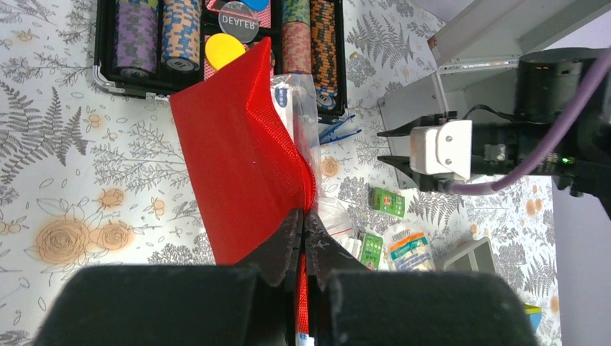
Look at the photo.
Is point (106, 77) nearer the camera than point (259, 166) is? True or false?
False
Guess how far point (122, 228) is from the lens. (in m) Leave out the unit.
0.319
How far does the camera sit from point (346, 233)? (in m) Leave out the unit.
0.449
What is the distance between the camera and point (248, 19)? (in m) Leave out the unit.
0.394
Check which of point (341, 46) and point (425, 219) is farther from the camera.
point (425, 219)
